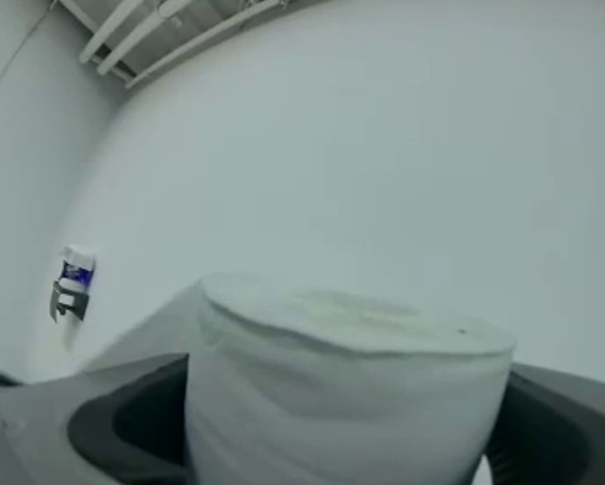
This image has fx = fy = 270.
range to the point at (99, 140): 192.9 centimeters
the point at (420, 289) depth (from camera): 35.5 centimeters
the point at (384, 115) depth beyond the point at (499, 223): 19.4 centimeters
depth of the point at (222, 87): 102.8 centimeters
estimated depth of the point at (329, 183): 51.5 centimeters
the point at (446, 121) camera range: 43.9 centimeters
